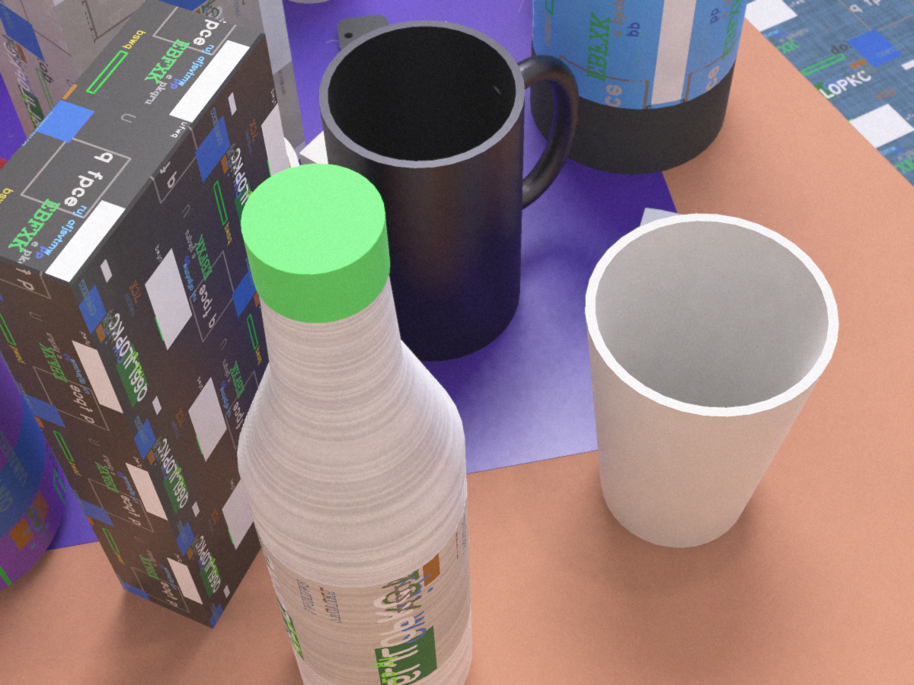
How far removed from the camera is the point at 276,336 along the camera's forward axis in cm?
30.5

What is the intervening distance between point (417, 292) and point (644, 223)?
4.54 inches

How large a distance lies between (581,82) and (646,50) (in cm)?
3.5

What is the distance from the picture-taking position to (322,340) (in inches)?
11.79

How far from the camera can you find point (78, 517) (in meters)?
0.51

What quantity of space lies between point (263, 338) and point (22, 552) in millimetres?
126

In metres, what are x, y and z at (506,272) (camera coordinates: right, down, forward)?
(0.019, -0.026, 0.524)

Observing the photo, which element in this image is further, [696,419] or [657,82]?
[657,82]

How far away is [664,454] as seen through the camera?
43.2 centimetres

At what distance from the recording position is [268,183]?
294 mm

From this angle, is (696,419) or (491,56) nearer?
(696,419)

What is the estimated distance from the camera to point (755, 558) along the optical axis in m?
0.49

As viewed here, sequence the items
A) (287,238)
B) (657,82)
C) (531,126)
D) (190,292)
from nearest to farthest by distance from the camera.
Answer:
(287,238) → (190,292) → (657,82) → (531,126)

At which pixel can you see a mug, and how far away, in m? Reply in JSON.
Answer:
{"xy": [456, 198], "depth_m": 0.468}

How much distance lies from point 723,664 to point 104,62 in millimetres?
281

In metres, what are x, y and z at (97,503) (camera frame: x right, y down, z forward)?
(-0.112, 0.050, 0.431)

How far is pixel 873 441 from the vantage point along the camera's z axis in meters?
0.52

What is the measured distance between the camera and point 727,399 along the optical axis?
50.1 centimetres

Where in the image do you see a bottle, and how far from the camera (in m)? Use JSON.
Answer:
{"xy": [351, 447], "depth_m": 0.328}
